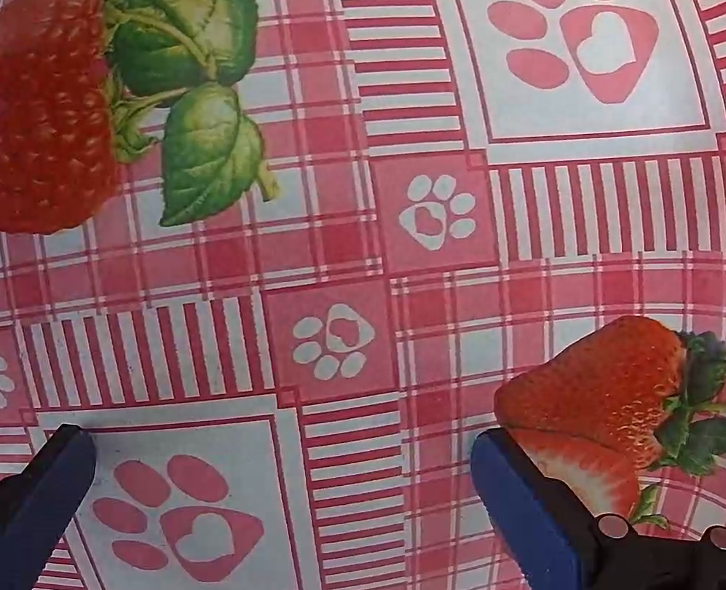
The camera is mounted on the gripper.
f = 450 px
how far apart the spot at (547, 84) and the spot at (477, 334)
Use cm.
Around 14.3 centimeters.
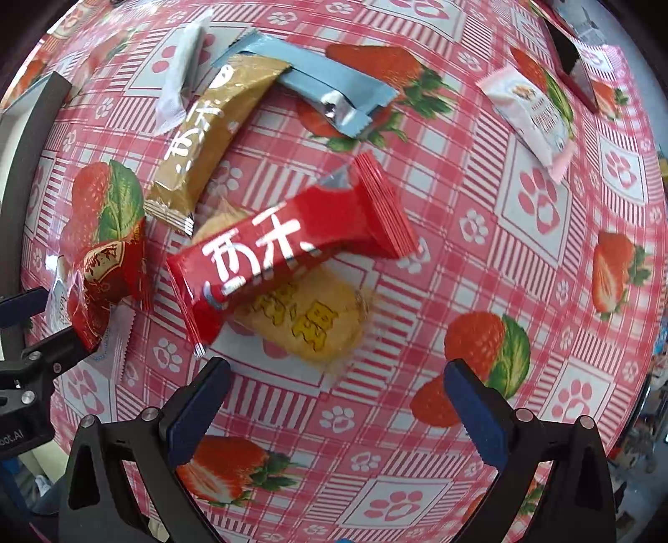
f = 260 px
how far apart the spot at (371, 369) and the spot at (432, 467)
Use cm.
Around 9.2 centimeters.
